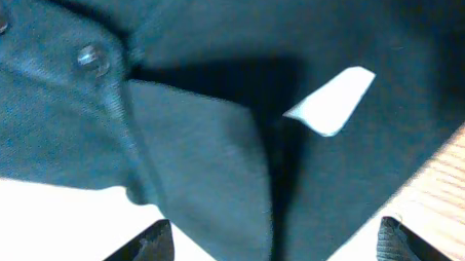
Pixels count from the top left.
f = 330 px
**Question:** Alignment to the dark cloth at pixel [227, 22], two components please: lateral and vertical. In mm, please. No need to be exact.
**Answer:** 23 mm to the left; 48 mm up

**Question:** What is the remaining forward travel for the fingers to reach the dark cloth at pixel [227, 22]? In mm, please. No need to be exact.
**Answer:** 98 mm

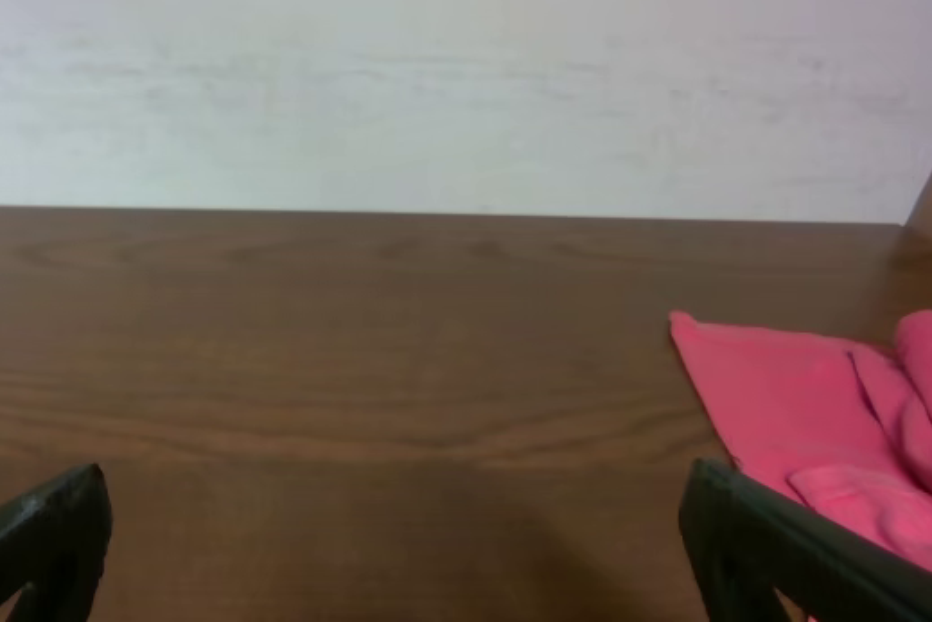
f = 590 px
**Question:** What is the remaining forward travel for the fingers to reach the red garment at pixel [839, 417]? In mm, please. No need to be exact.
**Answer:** 214 mm

